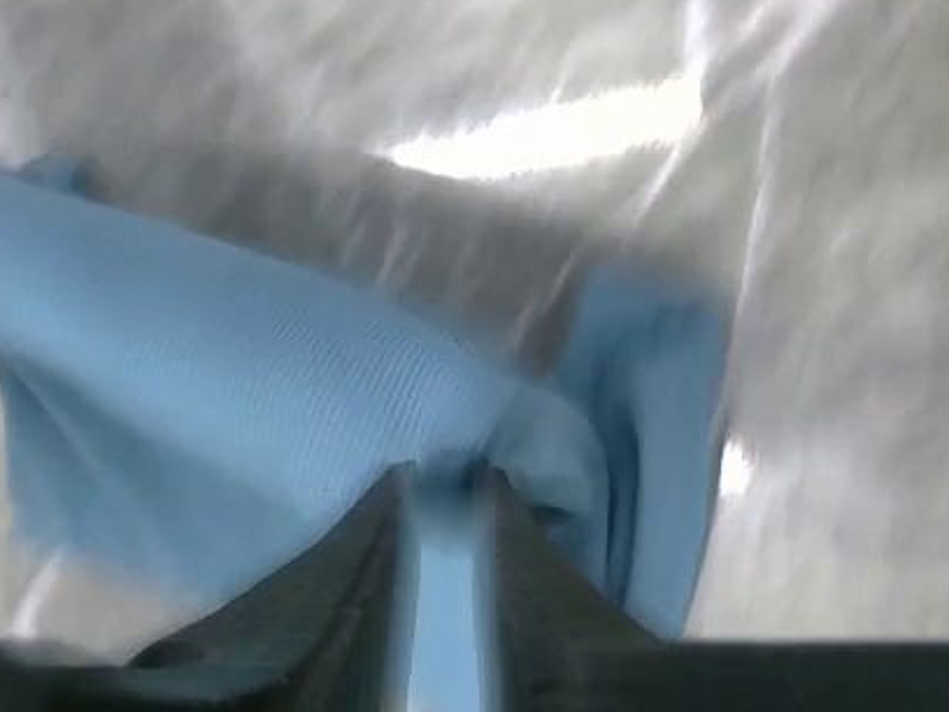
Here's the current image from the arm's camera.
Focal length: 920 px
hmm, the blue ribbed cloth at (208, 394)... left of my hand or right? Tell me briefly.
Left!
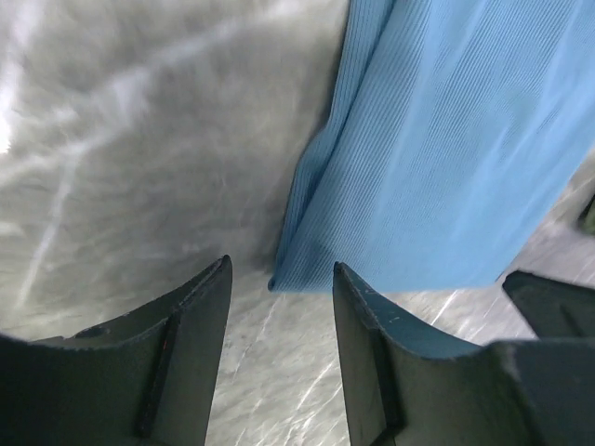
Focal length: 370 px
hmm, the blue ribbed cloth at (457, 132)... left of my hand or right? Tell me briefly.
Right!
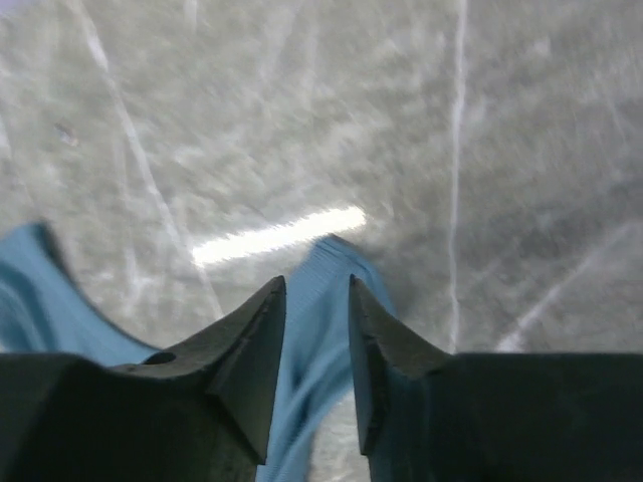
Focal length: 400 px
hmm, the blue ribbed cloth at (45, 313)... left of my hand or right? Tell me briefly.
Left!
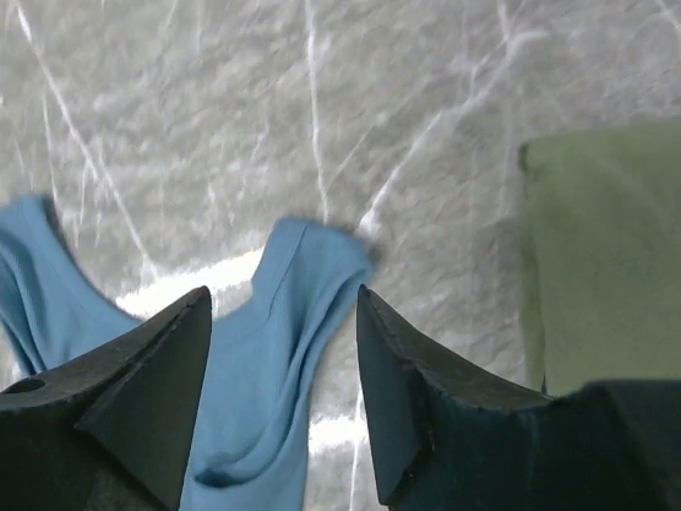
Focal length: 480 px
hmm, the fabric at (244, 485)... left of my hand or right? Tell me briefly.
Left!
